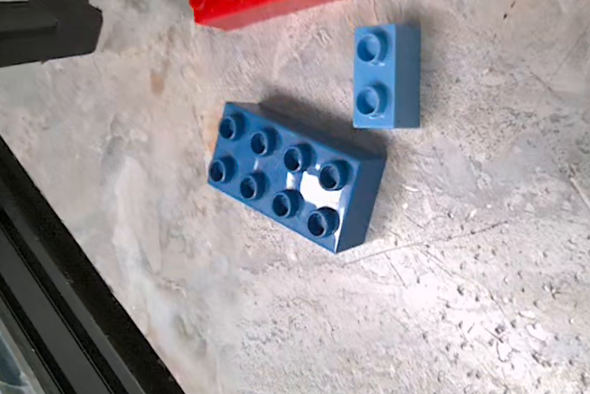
Find the depth of the tiny light-blue brick at (389,43).
A: 183 mm
B: 47 mm
C: 93 mm
A

What's the minimum gripper opening that fits around the tiny light-blue brick at (389,43)?
21 mm

